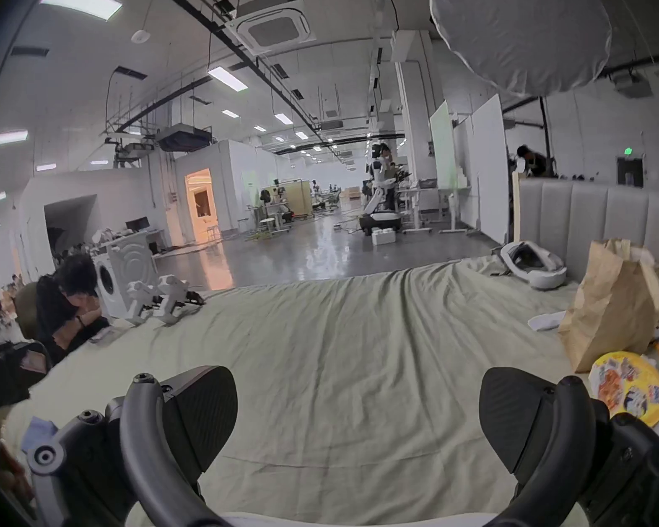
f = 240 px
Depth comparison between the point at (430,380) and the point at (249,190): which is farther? The point at (249,190)
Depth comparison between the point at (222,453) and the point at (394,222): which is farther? The point at (394,222)
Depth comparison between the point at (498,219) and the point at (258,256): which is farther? The point at (258,256)
